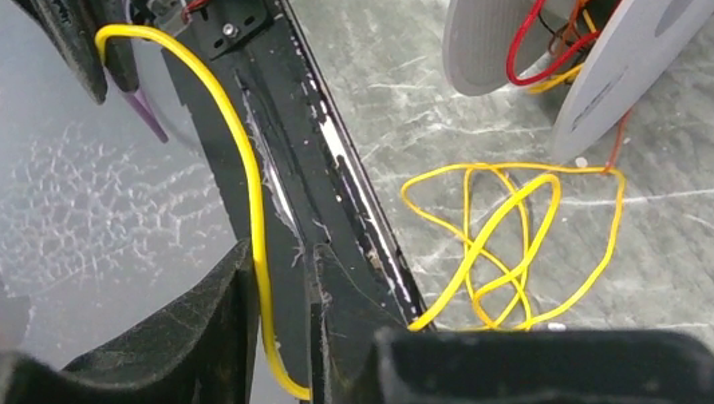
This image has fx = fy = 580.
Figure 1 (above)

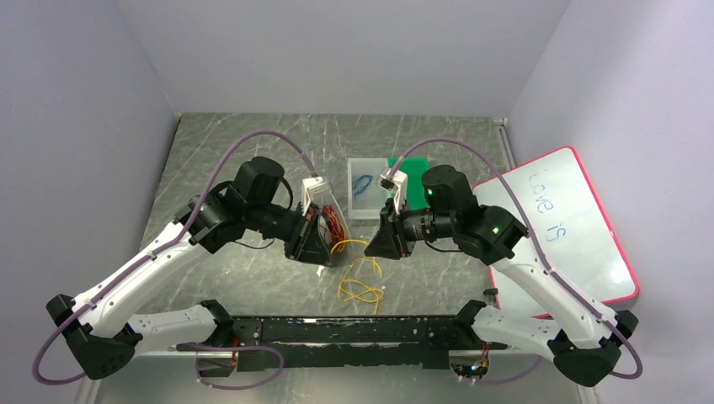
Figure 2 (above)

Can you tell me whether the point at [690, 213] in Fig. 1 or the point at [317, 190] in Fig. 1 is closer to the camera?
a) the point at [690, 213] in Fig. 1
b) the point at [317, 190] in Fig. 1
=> a
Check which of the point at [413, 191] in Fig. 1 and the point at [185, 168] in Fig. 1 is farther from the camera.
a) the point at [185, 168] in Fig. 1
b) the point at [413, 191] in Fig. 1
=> a
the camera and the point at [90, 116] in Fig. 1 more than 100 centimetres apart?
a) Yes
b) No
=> b
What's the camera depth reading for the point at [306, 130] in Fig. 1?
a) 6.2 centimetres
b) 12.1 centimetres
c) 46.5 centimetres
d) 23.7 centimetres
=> c
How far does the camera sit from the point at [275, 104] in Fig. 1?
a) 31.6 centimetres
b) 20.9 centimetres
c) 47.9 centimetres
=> c
